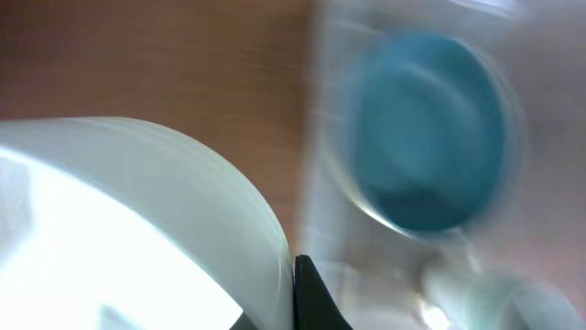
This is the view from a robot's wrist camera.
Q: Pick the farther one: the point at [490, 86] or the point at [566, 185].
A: the point at [566, 185]
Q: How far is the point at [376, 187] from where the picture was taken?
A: about 33.0 cm
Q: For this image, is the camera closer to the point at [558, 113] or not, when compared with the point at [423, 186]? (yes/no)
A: no
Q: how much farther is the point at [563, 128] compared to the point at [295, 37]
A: about 7.4 cm
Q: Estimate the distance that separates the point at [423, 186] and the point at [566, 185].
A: about 25.9 cm
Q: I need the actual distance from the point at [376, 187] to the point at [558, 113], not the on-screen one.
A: about 31.0 cm
